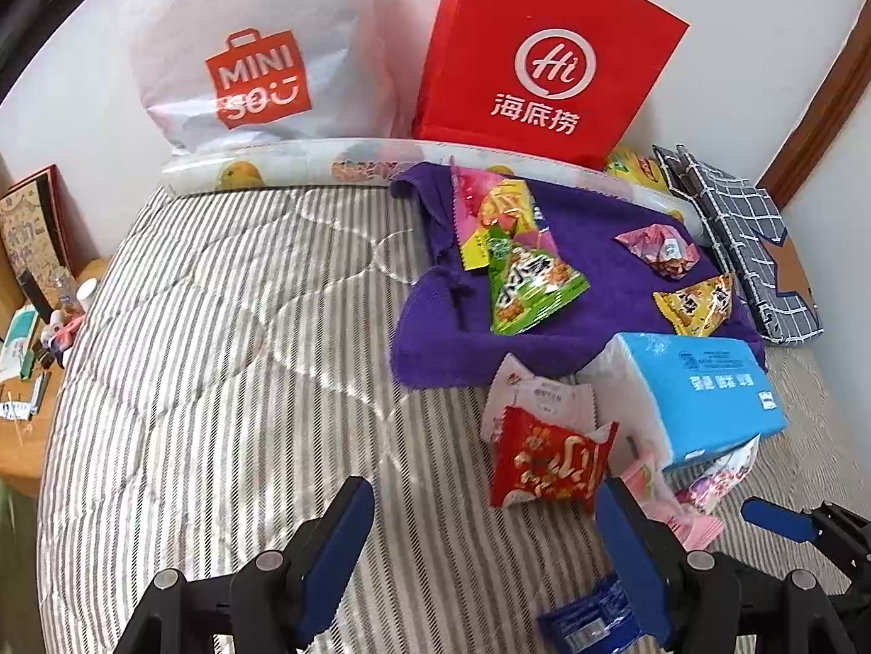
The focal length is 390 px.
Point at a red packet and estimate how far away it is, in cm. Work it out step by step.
Pixel: (545, 461)
Endpoints: (497, 455), (603, 472)
Size in the image = √((603 − 497)² + (472 − 455)²) = 107 px
Physical size ≈ 5.9 cm
Depth = focal length × physical size / size in the image = 390 × 5.9 / 107 = 21.5 cm
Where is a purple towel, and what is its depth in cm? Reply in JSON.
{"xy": [444, 339], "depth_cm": 21.1}
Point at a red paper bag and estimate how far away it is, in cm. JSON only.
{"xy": [545, 58], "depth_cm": 27.9}
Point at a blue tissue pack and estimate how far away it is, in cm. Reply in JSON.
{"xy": [685, 398], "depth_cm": 20.7}
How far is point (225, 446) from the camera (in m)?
0.17
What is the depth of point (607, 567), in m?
0.20
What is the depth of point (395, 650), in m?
0.15
